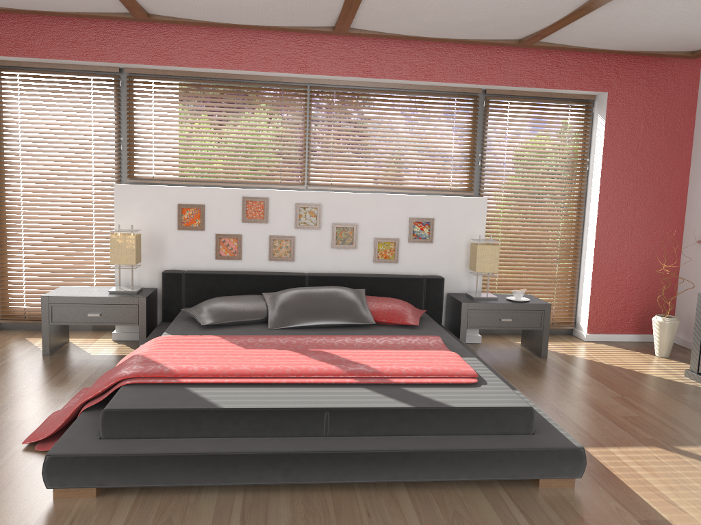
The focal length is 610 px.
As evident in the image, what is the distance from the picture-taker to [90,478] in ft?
7.65

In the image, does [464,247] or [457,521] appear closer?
[457,521]

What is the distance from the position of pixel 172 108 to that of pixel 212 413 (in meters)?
3.04

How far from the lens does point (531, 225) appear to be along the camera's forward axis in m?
5.25

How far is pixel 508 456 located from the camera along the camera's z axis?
99.3 inches

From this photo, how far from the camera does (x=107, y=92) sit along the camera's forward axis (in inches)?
188

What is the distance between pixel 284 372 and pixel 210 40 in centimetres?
288

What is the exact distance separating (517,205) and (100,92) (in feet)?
11.5

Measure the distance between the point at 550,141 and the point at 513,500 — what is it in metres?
3.59

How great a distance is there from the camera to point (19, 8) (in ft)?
13.5

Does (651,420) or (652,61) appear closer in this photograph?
(651,420)

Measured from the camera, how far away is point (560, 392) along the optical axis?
152 inches

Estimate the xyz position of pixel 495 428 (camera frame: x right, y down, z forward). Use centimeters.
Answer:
(64, 73, 267)

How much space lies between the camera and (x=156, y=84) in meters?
4.75

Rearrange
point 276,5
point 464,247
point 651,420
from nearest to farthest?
point 651,420 < point 276,5 < point 464,247

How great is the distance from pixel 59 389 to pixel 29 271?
5.43 feet

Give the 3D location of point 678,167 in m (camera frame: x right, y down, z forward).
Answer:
(2.79, -0.81, 5.15)

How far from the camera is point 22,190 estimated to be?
4751 millimetres

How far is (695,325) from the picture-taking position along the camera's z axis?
4.24m

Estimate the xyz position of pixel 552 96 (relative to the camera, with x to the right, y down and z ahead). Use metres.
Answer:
(1.70, -1.40, 5.11)

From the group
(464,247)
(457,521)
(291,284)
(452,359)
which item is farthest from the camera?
(464,247)

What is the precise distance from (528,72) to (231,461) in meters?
3.91

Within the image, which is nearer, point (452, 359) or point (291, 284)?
point (452, 359)
